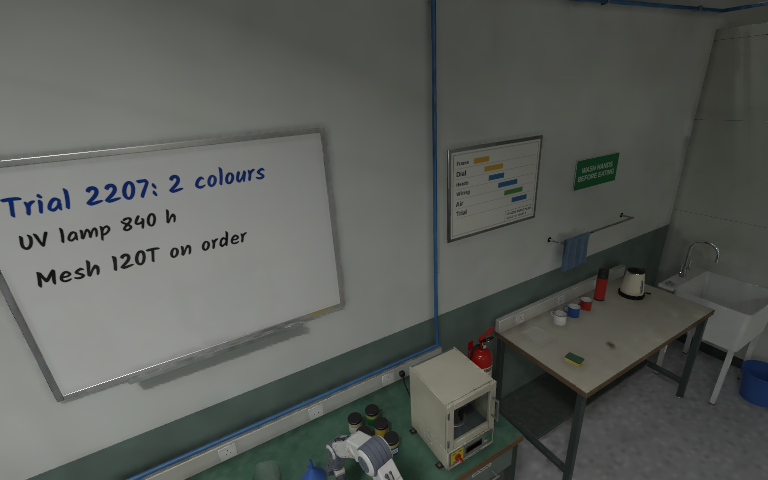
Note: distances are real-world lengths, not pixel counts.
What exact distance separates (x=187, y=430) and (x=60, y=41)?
1.610 m

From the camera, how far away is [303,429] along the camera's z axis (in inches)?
76.85

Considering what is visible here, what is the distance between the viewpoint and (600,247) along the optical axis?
3042 millimetres

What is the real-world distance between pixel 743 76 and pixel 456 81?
2.625m

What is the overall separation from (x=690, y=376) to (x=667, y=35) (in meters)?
2.809

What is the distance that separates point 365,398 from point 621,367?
1.551m

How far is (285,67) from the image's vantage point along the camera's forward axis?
1469 millimetres

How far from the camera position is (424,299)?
7.312 feet

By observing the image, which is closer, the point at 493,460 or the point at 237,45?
the point at 237,45

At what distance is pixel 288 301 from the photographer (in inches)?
69.71

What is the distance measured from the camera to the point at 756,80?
279.0 centimetres

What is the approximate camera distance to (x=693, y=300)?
113.95 inches

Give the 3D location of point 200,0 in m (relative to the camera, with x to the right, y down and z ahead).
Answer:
(-0.632, -0.825, 1.274)

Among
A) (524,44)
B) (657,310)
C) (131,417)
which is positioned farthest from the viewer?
(657,310)

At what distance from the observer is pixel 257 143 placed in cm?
149.1

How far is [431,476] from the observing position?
167.5 centimetres

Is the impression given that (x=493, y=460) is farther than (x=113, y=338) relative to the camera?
Yes

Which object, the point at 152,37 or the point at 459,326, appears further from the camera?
the point at 459,326

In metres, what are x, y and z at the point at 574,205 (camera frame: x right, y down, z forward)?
(1.387, -0.251, 2.692)

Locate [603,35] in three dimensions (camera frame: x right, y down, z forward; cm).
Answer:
(137.1, -127.8, 231.0)

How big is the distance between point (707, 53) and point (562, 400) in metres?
2.996

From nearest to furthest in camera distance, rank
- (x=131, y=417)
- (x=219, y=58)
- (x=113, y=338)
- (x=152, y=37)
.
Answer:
(x=152, y=37), (x=219, y=58), (x=113, y=338), (x=131, y=417)

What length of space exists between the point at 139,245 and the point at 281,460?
3.934 feet
